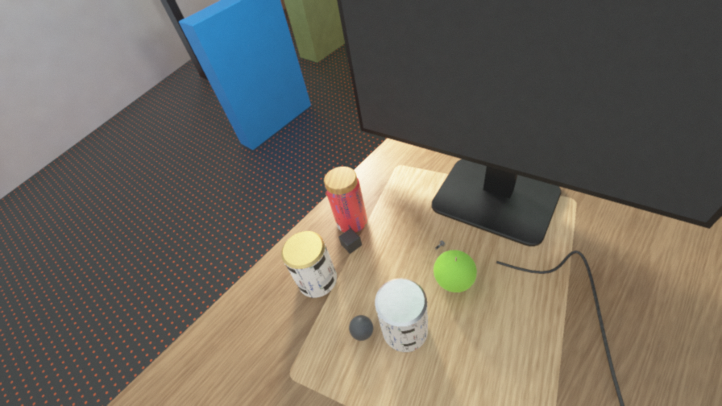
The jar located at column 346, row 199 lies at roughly six hundred fifty-six millimetres from the camera.
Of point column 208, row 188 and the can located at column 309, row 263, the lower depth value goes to the can located at column 309, row 263.
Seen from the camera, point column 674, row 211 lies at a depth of five hundred forty-eight millimetres.
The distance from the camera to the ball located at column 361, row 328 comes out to five hundred sixty-nine millimetres.
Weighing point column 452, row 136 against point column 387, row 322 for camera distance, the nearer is point column 387, row 322.
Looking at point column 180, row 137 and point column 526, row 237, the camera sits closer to point column 526, row 237.
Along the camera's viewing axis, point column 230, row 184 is two thousand thirty millimetres out.
